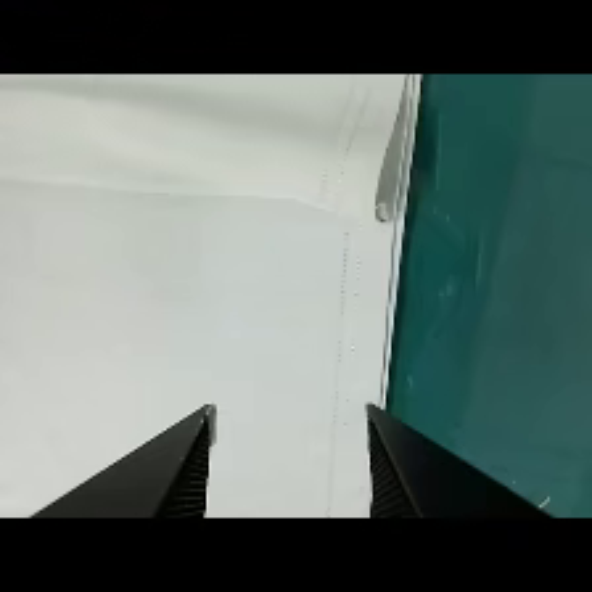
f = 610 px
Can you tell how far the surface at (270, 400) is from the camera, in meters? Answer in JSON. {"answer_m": 0.322}
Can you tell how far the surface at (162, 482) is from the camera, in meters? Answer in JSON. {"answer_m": 0.121}
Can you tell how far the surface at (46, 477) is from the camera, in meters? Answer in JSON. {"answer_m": 0.363}
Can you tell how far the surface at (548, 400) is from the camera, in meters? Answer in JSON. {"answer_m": 0.293}
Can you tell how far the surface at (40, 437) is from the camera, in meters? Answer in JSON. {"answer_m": 0.355}
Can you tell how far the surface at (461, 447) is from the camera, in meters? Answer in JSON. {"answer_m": 0.309}
